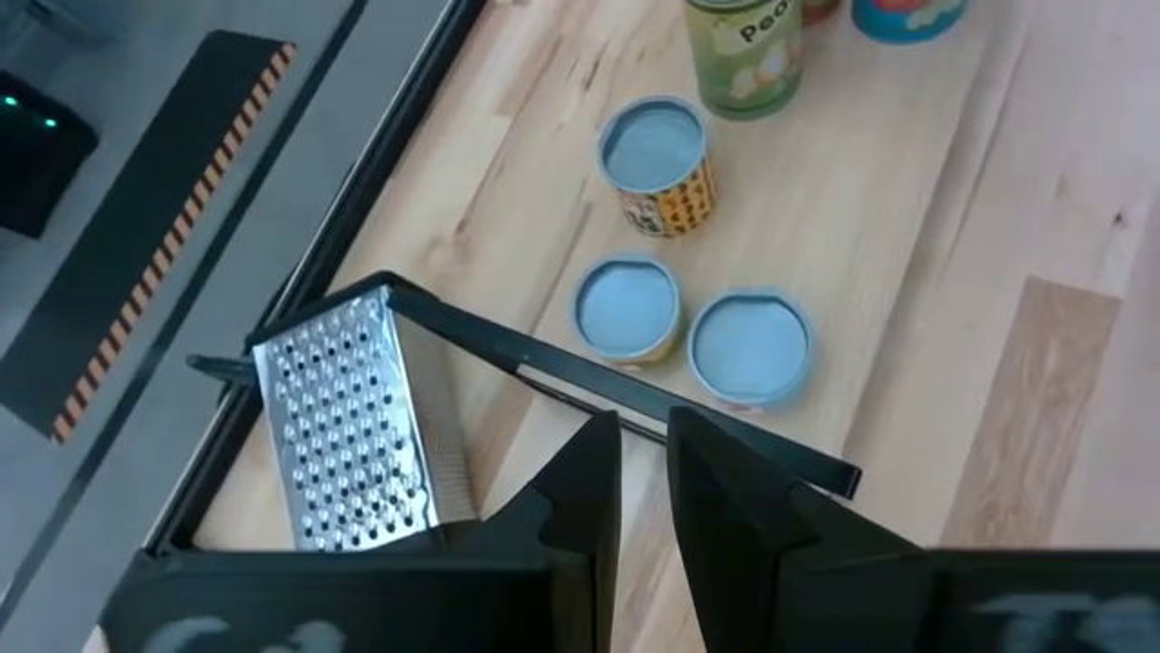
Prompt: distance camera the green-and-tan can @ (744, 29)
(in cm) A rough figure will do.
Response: Around 32 centimeters.

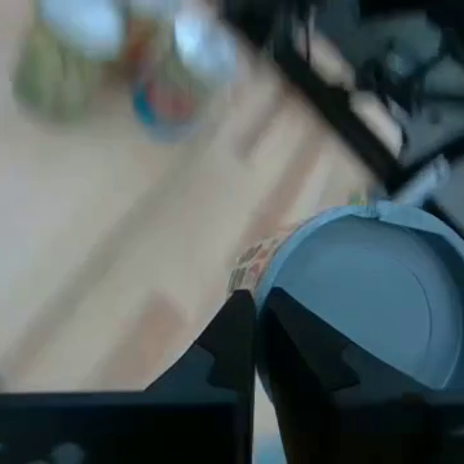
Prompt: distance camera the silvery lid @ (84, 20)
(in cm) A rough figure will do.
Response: Around 31 centimeters.

